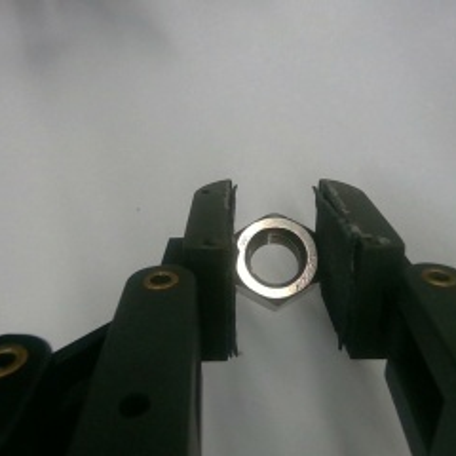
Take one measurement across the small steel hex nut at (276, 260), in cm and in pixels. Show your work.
Physical span ~ 2.1 cm
Edges: (276, 215), (276, 308)
Apparent span = 308 - 215 = 93 px
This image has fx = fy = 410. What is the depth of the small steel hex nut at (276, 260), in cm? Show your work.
Depth = focal length * physical span / apparent span = 410 * 2.1 / 93 = 9.3 cm
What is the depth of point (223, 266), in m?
0.076
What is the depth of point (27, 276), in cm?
15.3
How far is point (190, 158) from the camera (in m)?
0.154
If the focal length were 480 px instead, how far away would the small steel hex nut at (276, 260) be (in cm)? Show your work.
Depth = focal length * physical span / apparent span = 480 * 2.1 / 93 = 10.8 cm
